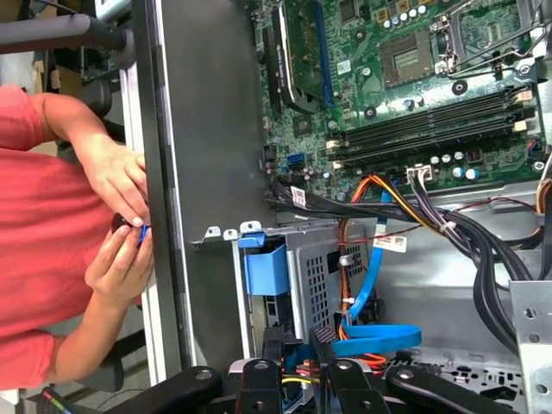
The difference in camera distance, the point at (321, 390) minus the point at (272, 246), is -111 mm.
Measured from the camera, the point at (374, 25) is 315 mm away.
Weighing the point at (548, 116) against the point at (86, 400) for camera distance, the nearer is the point at (548, 116).
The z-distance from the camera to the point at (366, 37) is 320 mm.
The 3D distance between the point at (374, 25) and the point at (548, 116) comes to 163 mm.
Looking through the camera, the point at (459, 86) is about 277 mm away.
